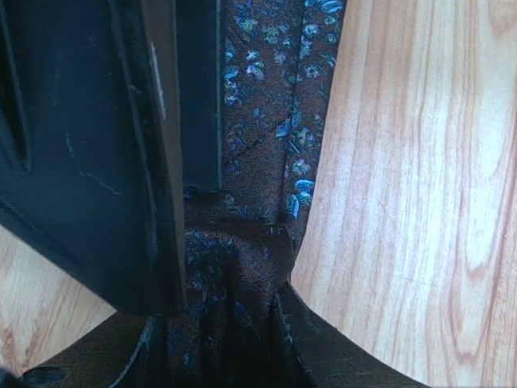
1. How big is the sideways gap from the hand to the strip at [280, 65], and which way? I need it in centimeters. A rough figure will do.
right: 2 cm
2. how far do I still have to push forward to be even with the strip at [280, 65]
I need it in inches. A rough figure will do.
~2 in
